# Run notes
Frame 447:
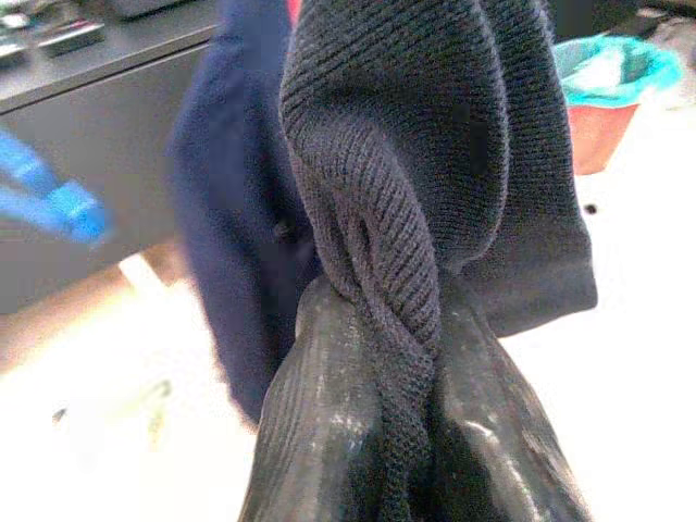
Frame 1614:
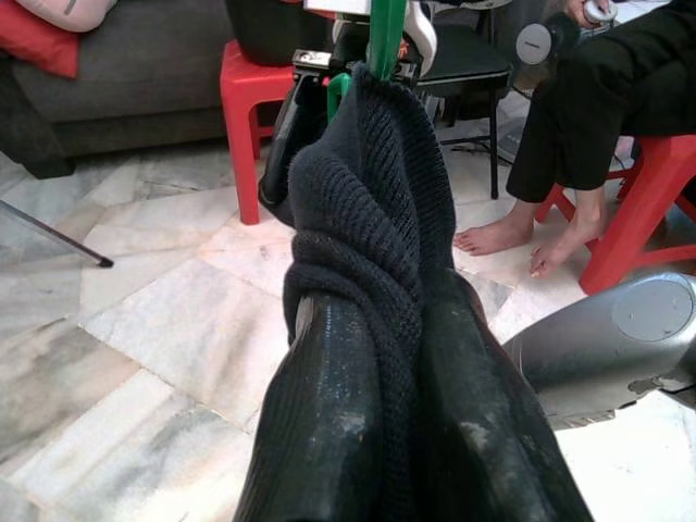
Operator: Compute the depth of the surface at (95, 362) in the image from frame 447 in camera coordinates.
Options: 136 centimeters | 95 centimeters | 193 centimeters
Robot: 95 centimeters
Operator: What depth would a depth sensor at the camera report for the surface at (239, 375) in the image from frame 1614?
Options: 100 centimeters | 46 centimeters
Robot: 100 centimeters
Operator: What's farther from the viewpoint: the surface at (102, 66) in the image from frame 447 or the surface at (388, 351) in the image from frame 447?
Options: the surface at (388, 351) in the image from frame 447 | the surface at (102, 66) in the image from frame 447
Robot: the surface at (102, 66) in the image from frame 447
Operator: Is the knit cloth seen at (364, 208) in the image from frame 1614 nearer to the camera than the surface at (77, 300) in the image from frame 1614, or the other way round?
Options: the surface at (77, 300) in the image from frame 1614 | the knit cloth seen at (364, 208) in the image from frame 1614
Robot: the knit cloth seen at (364, 208) in the image from frame 1614
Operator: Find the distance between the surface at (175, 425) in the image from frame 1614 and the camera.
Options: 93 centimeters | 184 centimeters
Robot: 93 centimeters
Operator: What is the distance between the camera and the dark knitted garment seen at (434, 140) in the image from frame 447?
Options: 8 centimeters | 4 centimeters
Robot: 8 centimeters
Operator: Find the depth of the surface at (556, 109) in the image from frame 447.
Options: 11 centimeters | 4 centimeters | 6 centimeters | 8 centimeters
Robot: 8 centimeters
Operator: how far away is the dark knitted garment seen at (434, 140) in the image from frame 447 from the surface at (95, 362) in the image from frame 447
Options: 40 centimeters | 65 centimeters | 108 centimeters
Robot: 108 centimeters
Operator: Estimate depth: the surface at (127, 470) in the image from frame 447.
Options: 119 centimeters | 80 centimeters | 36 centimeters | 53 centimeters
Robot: 80 centimeters
